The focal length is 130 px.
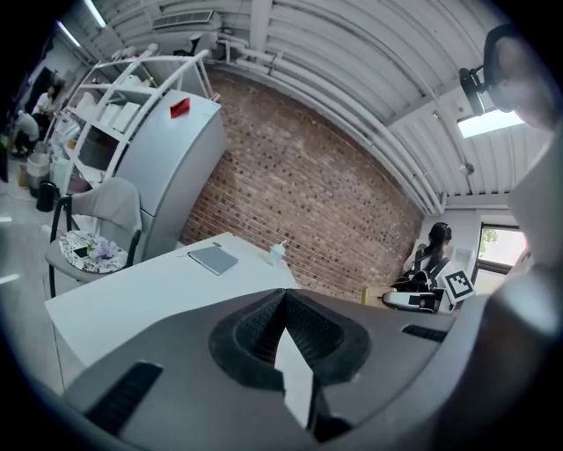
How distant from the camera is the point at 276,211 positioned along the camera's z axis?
1.409 meters

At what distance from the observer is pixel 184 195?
91.5cm

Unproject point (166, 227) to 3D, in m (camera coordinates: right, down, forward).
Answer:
(-0.920, 0.031, 0.857)

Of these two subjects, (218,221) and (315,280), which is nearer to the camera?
(218,221)

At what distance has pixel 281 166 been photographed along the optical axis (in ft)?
4.569

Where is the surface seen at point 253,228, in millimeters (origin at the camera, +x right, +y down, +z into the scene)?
(-307, 51, 1370)

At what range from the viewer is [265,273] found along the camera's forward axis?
704 mm

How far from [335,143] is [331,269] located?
1.636 meters

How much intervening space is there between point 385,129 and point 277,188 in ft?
4.820

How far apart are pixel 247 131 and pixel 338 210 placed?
140.0 centimetres

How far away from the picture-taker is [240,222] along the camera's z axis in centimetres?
134.0

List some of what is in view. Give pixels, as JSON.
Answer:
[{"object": "table", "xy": [150, 291]}]

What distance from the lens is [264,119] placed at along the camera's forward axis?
131.7 centimetres

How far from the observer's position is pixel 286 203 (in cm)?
142.5

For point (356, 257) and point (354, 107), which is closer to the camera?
point (354, 107)

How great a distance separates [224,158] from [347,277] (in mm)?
2106

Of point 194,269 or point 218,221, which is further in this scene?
point 218,221

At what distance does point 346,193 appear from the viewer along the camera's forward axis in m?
1.570
